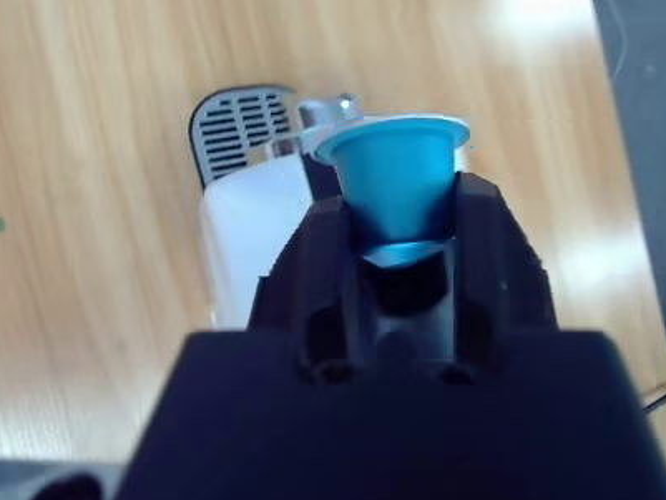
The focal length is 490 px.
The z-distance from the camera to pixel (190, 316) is 13.9 inches.
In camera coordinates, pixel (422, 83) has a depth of 15.9 inches.
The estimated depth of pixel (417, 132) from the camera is 4.2 inches.
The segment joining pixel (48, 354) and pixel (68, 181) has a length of 4.2 inches.
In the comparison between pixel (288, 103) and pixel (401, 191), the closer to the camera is pixel (401, 191).
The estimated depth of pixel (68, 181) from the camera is 13.1 inches.
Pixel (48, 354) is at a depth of 13.1 inches.
